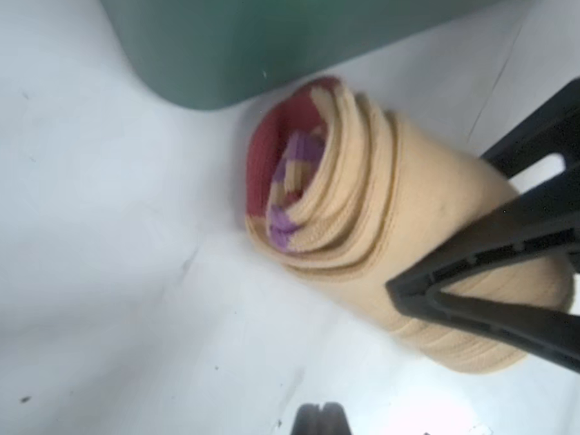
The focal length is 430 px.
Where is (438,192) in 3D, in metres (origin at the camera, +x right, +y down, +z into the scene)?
(0.043, -0.007, 0.122)

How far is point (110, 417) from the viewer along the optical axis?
0.13 m

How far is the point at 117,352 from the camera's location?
136 millimetres

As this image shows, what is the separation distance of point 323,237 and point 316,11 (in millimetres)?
56

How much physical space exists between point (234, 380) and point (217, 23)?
0.10m

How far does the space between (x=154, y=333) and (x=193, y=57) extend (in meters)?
0.08

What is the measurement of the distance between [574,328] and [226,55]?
120 millimetres

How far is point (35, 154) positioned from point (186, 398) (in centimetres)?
8.4

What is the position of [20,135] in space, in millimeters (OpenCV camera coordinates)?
(-81, -24, 137)

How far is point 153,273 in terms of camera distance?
0.467ft

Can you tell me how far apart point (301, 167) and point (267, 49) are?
0.110ft

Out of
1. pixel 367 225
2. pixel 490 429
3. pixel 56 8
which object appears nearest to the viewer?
pixel 367 225

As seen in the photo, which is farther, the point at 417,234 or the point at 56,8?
the point at 56,8

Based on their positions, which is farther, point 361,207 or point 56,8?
point 56,8

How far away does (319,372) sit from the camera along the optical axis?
15.4 centimetres

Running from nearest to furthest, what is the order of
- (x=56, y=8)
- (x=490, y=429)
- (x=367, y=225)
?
(x=367, y=225) → (x=56, y=8) → (x=490, y=429)

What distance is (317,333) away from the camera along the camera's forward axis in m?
0.16

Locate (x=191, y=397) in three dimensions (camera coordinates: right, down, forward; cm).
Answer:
(-3.0, 5.1, 14.0)

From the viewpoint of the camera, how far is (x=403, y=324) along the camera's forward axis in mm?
145

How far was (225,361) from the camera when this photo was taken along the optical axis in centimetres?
14.5

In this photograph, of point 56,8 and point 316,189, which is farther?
point 56,8

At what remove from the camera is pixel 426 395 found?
0.17 m

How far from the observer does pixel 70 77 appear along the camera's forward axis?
0.14 metres
